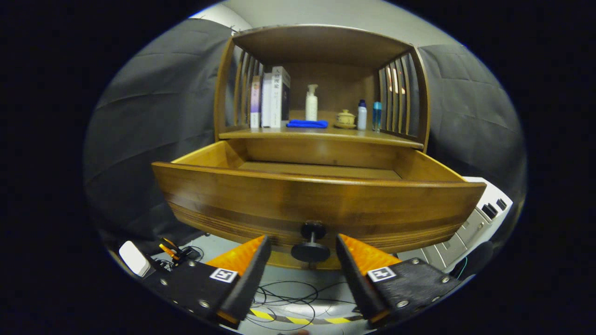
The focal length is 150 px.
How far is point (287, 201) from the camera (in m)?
0.14
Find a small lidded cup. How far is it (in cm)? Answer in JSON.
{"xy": [345, 118], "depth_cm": 50.1}
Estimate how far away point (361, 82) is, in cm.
52.9
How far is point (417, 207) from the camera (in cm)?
12.7
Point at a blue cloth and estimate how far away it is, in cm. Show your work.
Pixel: (307, 124)
Edge pixels: (287, 123), (328, 124)
Size in pixels = sqrt((328 - 287)^2 + (124 - 123)^2) = 41 px
Actual size: about 14.1 cm
Distance from the camera = focal length * actual size / size in pixels = 150 * 14.1 / 41 = 51.6 cm
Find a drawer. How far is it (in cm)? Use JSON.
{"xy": [321, 204], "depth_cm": 14.0}
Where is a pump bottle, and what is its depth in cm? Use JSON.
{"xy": [311, 103], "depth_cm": 50.1}
